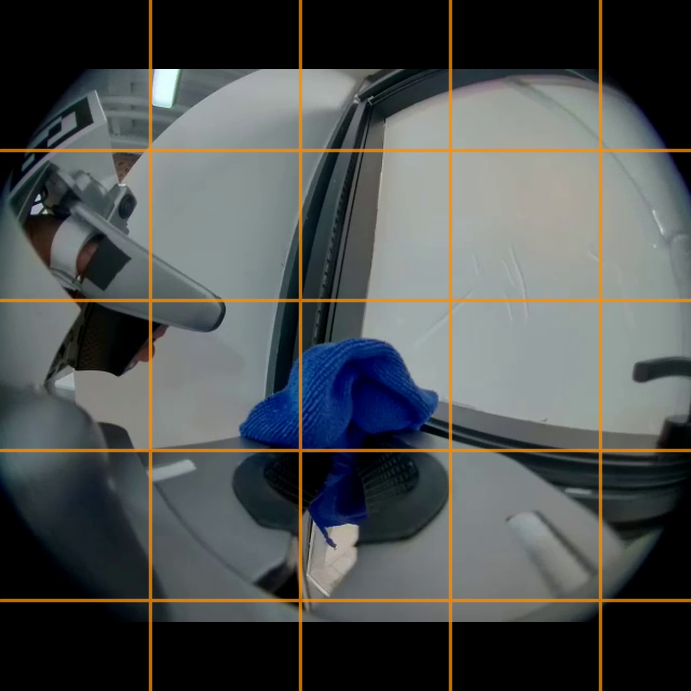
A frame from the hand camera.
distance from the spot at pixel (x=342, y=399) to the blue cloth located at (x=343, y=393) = 0.3 centimetres
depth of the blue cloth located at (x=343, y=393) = 6.8 centimetres
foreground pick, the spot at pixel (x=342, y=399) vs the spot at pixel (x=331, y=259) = the spot at pixel (x=342, y=399)
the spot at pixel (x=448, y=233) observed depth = 15.1 centimetres
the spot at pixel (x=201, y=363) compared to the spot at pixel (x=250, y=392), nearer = the spot at pixel (x=201, y=363)
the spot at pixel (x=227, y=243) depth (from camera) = 17.5 centimetres
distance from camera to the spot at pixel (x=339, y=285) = 18.1 centimetres
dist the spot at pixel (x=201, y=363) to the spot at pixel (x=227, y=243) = 16.7 centimetres
